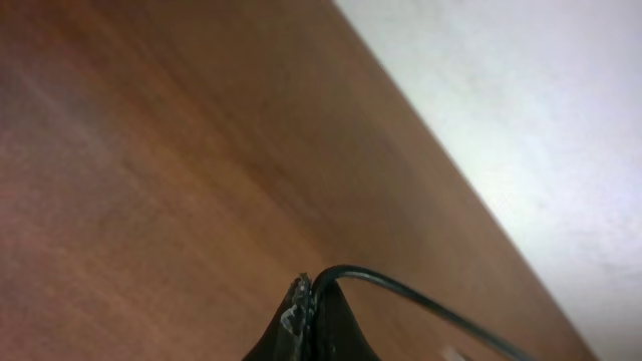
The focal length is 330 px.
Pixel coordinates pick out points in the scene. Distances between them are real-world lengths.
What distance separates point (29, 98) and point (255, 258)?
22.2cm

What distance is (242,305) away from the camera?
0.963ft

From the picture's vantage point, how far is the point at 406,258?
47.1cm

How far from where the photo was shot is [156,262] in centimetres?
26.2

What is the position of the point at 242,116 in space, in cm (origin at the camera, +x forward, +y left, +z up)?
(37.2, 9.2, 7.3)

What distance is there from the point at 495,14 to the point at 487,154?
0.265 meters

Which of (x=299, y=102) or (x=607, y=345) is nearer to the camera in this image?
(x=299, y=102)

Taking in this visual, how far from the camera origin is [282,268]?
33.4 centimetres

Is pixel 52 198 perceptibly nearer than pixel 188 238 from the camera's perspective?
Yes

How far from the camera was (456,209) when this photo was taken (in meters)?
0.624

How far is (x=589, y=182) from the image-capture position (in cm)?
60.2

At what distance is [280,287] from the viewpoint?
1.065 feet

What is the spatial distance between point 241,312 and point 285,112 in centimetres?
24.4

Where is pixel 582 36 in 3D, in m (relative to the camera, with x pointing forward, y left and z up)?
(0.492, -0.396, 0.221)

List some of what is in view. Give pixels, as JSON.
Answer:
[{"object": "black cable", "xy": [423, 302]}]

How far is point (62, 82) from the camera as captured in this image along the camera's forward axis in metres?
0.264

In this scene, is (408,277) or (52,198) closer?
(52,198)

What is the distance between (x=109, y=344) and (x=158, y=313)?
0.117 ft
